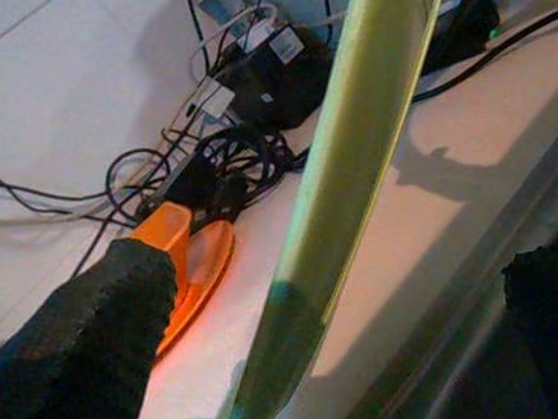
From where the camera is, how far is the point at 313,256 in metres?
0.093

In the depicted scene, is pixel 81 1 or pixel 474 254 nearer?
pixel 474 254

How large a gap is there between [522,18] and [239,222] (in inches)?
13.23

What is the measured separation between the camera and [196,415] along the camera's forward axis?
0.327 meters

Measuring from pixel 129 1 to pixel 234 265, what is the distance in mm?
526

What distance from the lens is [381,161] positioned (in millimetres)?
98

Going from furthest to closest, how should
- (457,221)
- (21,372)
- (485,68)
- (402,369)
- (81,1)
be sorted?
(81,1) → (485,68) → (457,221) → (402,369) → (21,372)

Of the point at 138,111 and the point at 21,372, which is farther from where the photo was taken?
the point at 138,111

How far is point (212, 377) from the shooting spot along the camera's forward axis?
346mm

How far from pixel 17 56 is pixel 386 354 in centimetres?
70.0

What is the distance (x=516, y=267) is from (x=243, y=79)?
62.3 centimetres

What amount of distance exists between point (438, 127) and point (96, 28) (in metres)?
0.584

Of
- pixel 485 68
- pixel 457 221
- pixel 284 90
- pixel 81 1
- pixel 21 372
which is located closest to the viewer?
pixel 21 372

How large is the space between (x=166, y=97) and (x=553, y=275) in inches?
31.47

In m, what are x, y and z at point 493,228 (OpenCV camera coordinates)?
(0.118, 0.010, 0.272)

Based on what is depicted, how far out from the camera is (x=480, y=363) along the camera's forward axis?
0.225 m

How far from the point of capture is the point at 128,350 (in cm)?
8.0

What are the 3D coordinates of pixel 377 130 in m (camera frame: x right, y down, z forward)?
(0.018, -0.014, 0.091)

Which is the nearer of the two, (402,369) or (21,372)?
(21,372)

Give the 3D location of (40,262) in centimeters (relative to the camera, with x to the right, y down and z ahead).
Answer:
(-34.8, 7.8, 76.3)

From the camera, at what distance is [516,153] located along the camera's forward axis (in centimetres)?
30.9

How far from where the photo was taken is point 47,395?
2.45 inches

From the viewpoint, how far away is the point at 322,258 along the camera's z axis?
0.096 metres
